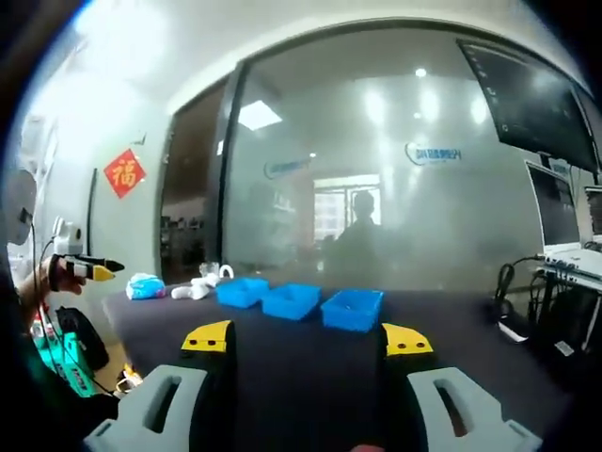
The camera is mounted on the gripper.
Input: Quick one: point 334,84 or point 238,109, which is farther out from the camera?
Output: Point 238,109
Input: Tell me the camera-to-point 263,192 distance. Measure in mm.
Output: Approx. 927 mm
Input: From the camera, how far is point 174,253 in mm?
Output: Approx. 1401 mm
